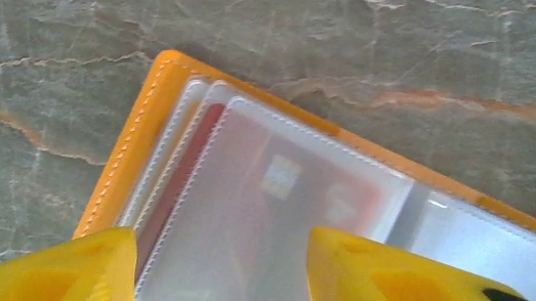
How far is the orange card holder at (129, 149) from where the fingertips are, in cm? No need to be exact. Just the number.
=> 4
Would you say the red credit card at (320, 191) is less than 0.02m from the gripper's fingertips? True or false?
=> False.
